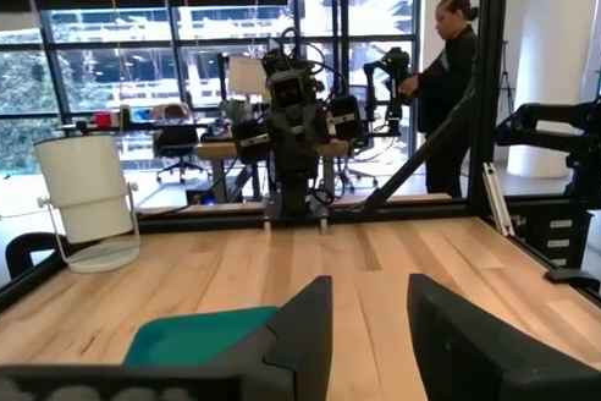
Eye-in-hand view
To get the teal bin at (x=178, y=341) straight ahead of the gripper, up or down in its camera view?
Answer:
Down, toward the teal bin at (x=178, y=341).
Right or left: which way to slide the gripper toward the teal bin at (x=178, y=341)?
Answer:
Left!
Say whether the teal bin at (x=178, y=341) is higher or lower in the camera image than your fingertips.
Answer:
In the camera image, the teal bin at (x=178, y=341) appears lower than the fingertips.
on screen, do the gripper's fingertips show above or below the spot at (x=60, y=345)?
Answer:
The gripper's fingertips appear above the spot at (x=60, y=345) in the photo.
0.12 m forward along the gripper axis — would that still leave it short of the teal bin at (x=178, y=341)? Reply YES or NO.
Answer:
YES.
